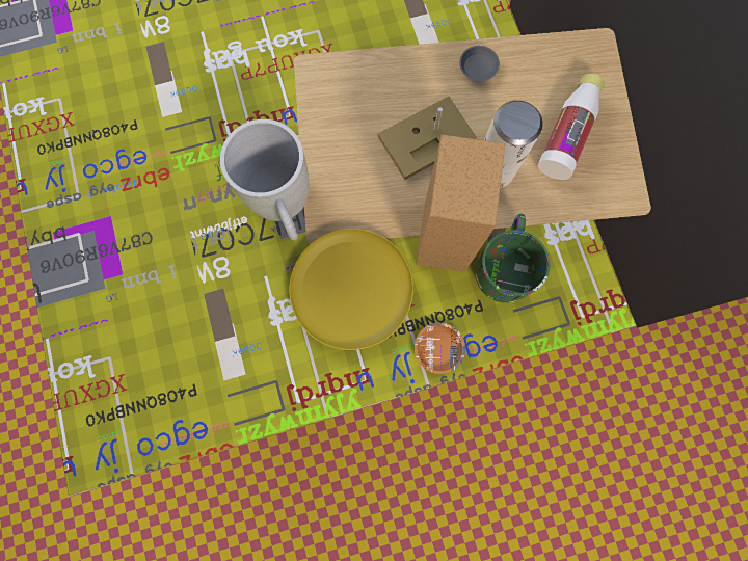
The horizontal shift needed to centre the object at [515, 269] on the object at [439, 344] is 5 inches.
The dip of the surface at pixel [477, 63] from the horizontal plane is 0 deg.
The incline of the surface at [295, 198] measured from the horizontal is 87 deg.
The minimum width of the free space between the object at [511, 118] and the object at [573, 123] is 1 inch.
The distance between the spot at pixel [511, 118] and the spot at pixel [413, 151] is 6 inches.
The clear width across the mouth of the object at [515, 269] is 3 inches.
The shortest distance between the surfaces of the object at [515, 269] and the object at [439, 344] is 2 inches.
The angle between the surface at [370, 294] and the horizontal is 0 deg.
